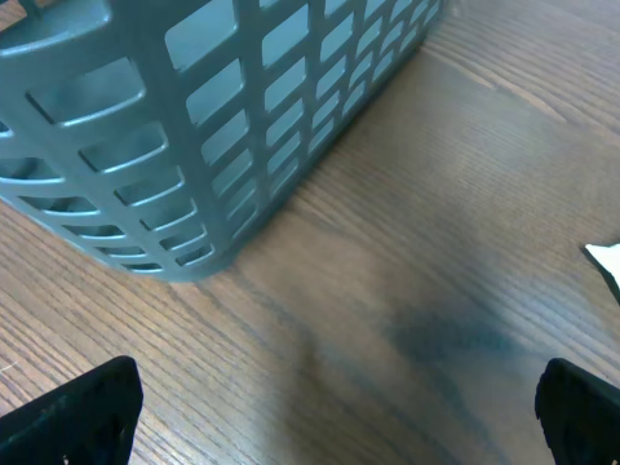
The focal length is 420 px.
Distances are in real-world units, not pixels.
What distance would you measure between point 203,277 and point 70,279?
79 mm

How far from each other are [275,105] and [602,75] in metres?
0.320

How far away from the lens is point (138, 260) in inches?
7.86

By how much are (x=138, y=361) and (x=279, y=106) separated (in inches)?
6.17

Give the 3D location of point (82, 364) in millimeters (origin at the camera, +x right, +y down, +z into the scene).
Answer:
(-122, 71, 231)

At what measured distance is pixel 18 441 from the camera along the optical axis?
0.067m

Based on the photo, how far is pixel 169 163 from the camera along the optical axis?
0.133 meters

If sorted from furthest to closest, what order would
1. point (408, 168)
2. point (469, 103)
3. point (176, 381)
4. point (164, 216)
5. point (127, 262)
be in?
1. point (469, 103)
2. point (408, 168)
3. point (176, 381)
4. point (127, 262)
5. point (164, 216)

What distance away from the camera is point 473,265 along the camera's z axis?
0.254m

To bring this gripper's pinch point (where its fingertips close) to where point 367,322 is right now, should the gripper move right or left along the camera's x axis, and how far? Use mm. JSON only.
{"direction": "right", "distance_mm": 28}

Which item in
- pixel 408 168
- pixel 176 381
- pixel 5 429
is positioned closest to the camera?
pixel 5 429

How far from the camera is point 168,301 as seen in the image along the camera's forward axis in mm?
246

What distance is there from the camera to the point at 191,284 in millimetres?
250

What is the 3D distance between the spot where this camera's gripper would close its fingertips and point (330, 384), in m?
0.137

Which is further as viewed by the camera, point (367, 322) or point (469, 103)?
point (469, 103)

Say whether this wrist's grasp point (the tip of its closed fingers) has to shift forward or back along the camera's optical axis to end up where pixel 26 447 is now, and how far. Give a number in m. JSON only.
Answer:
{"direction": "back", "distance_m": 0.026}

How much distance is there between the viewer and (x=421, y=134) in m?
0.303

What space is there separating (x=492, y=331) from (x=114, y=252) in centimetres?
20.5

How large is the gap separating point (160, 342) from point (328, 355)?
9.3 cm

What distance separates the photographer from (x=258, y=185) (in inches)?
8.19

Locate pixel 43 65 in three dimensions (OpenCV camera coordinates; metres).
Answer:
(-0.055, -0.035, 0.090)

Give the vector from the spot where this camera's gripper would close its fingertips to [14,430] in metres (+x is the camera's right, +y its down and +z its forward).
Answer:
(-0.051, -0.003, -0.027)

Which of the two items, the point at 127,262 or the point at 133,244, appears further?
the point at 127,262

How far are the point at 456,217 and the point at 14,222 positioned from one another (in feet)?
0.918

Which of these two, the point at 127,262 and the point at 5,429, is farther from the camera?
the point at 127,262

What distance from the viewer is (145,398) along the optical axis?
0.728 feet

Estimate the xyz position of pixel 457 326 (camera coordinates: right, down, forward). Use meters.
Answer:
(0.085, 0.054, 0.236)
